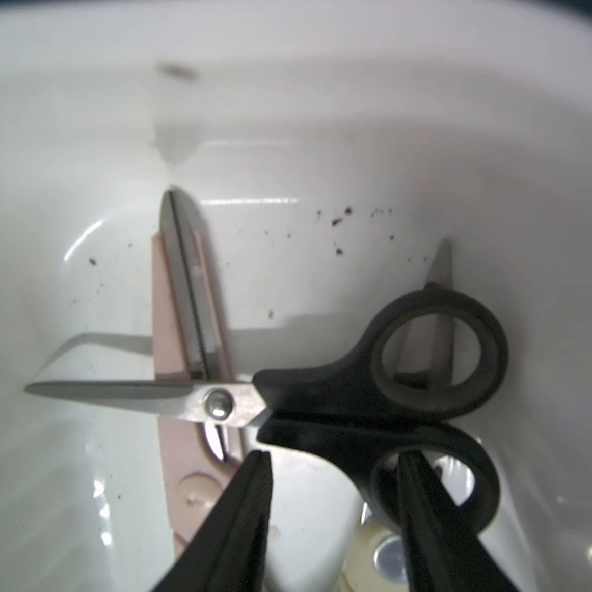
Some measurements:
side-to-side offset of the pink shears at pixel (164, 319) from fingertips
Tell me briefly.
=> Just about 1.9 inches to the left.
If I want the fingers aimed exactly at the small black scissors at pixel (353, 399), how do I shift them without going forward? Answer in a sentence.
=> Correction is 0.1 inches to the right and 1.0 inches up.
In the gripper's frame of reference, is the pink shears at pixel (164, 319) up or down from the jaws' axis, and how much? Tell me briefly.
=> 1.4 inches up in the wrist view.
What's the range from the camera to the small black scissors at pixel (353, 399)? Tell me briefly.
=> About 3.3 inches from the camera.
